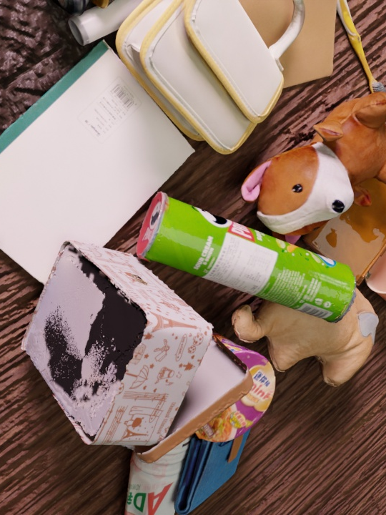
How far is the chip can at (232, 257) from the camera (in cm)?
70.6
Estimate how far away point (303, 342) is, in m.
0.77
